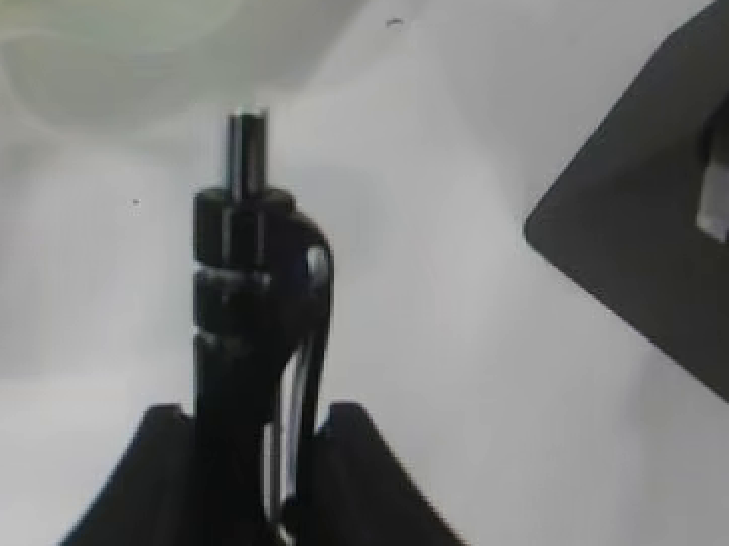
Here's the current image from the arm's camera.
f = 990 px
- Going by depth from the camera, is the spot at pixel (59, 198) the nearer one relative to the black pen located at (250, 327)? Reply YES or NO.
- NO
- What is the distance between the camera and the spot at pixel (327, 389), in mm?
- about 260 millimeters
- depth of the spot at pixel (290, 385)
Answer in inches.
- about 4.3 inches
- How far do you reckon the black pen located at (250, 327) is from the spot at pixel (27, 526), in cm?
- about 17.1 centimeters
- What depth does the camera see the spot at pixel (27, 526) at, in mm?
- about 248 millimeters
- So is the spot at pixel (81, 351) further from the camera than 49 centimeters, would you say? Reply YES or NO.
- NO
